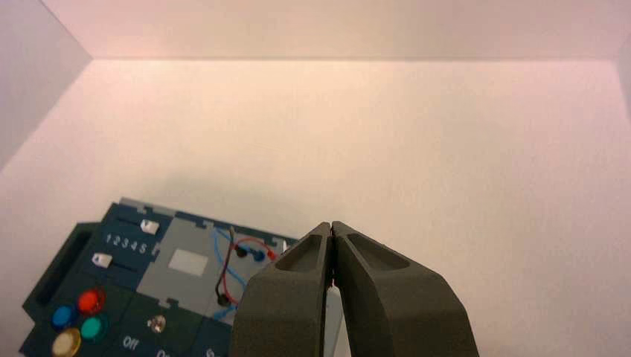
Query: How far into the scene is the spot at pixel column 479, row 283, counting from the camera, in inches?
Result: I'd estimate 15.2 inches.
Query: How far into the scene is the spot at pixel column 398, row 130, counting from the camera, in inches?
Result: I'd estimate 20.6 inches.
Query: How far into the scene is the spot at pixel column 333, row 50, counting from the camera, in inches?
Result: I'd estimate 24.8 inches.
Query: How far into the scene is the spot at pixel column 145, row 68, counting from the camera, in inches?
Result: I'd estimate 29.4 inches.
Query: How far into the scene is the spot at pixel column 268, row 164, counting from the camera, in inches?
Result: I'd estimate 21.0 inches.
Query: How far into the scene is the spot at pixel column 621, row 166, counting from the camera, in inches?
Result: I'd estimate 16.7 inches.
